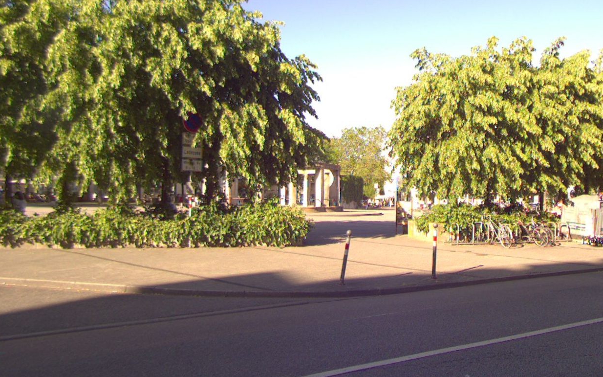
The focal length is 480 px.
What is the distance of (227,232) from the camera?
14.2 m

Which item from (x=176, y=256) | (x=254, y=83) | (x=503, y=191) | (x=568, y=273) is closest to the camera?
(x=568, y=273)

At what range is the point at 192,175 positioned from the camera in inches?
590

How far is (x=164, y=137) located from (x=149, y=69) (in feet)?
5.55

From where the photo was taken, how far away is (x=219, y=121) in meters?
12.8

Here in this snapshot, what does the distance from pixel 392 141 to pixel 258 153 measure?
5.68 metres

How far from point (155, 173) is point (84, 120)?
2462 millimetres

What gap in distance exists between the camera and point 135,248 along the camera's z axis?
1294cm

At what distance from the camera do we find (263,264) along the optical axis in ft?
34.0

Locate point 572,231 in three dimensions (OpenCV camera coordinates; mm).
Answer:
(9806, 1488, 16262)

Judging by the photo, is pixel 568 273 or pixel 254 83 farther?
pixel 254 83

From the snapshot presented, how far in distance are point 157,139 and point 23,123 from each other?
3.16 meters

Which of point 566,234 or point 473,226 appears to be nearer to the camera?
point 473,226

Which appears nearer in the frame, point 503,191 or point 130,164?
point 130,164

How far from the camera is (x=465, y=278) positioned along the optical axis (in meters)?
9.18

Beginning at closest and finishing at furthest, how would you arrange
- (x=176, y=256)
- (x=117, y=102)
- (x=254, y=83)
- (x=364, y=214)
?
(x=176, y=256) → (x=117, y=102) → (x=254, y=83) → (x=364, y=214)

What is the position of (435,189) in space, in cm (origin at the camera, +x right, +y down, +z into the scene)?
(463, 3, 1612)

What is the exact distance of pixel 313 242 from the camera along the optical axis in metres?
14.5

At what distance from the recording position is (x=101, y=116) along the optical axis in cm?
1262

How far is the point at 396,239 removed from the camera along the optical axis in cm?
1530

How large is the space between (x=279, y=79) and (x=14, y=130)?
22.0 ft

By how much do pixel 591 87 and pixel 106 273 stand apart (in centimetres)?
1665

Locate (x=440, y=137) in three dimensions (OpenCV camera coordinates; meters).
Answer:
(4.78, -1.70, 16.13)
